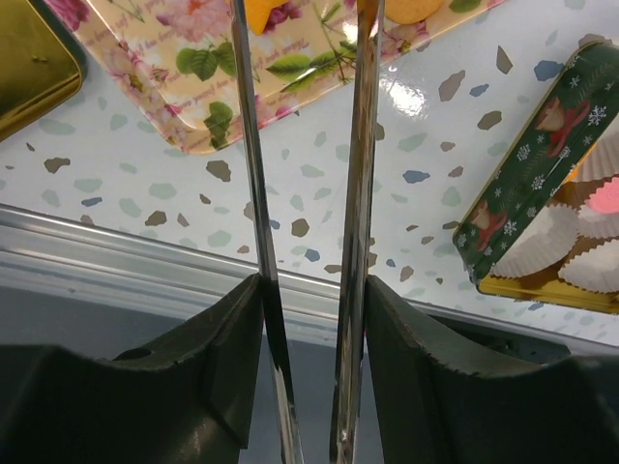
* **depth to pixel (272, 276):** 5.6 inches
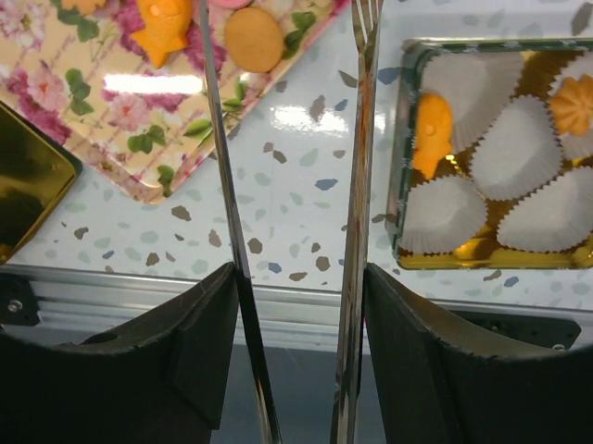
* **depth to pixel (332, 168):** 12.5 inches
